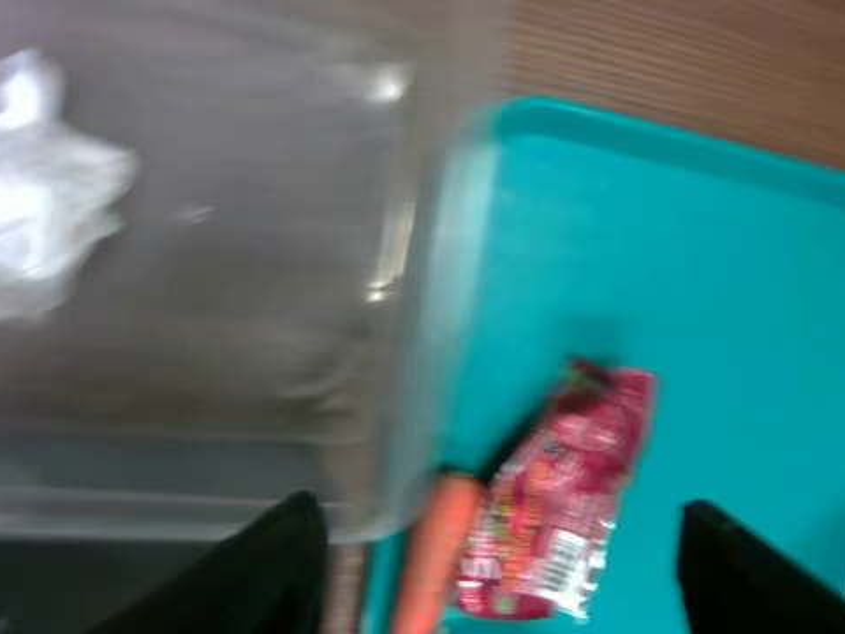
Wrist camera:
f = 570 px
To line the gripper up with the teal tray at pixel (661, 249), it needs to move eight centimetres to the right.
The side of the gripper that the carrot is on is the left.
The axial distance from the jaws to the carrot is twelve centimetres.
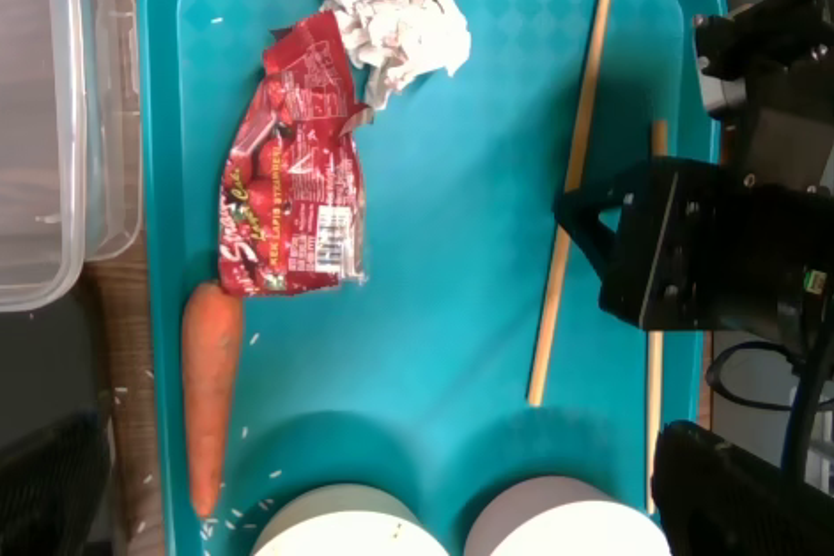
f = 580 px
To line the gripper up with the snack wrapper, it needs to move four centimetres to the left.
The side of the gripper that the chopstick at pixel (579, 146) is on is the right.
The axial distance from the jaws to the snack wrapper is nineteen centimetres.
